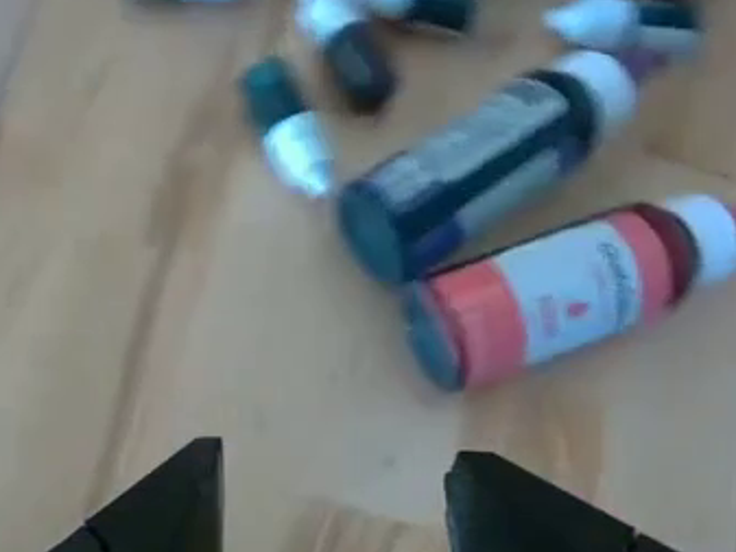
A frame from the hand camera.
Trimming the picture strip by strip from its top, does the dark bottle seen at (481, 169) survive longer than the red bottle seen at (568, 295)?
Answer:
No.
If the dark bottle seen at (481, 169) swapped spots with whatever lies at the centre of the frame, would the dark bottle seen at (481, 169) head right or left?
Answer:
Left.
